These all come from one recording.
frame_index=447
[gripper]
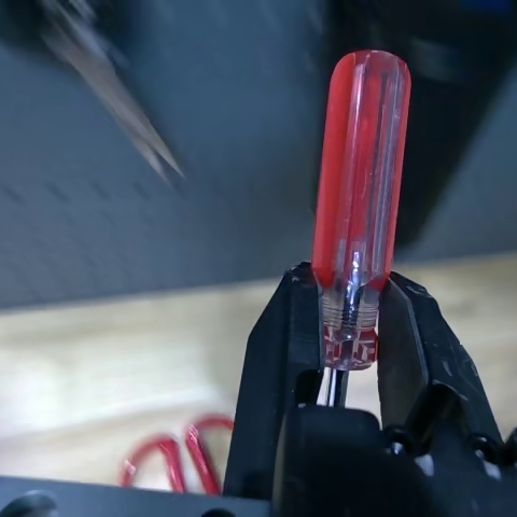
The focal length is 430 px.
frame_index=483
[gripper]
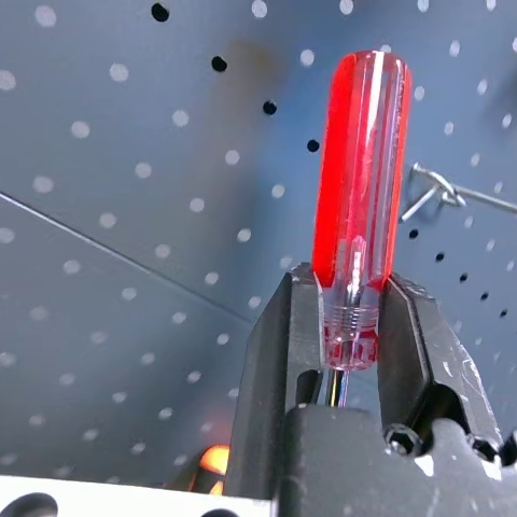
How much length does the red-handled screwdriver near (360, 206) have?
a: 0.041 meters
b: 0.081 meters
b
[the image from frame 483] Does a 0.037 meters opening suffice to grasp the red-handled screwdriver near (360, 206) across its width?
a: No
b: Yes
b
